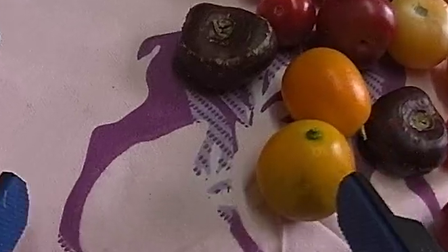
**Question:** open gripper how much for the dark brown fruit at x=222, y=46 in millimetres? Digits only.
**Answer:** 40

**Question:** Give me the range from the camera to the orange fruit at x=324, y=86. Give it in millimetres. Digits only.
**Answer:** 156

